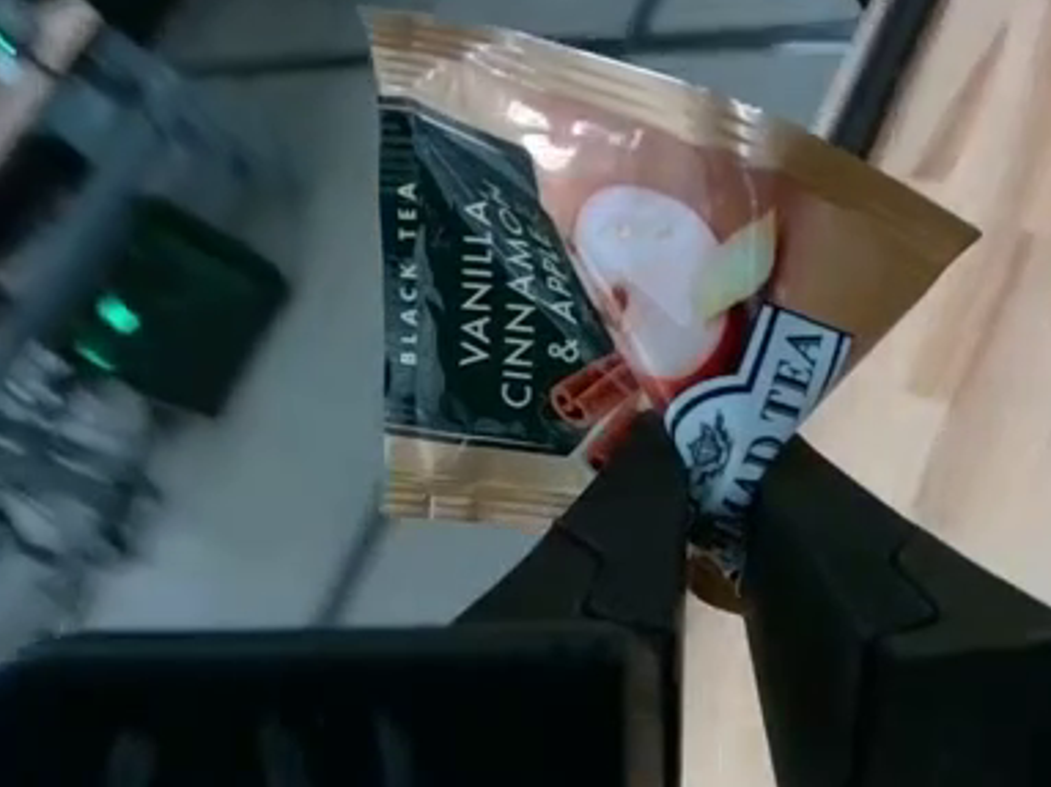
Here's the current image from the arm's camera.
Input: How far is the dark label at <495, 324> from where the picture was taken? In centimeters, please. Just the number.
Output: 10.9
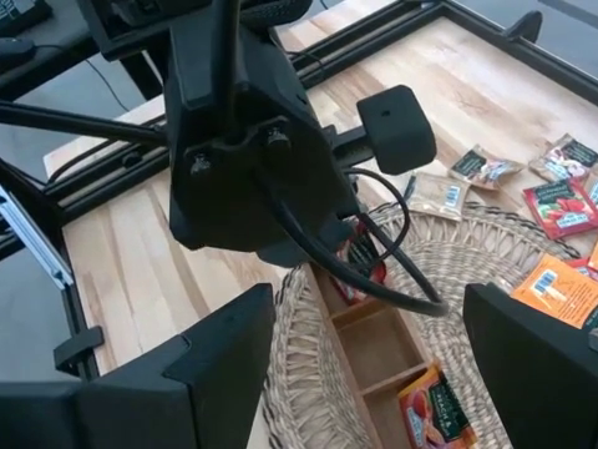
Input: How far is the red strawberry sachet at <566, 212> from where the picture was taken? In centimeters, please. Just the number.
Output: 46.6
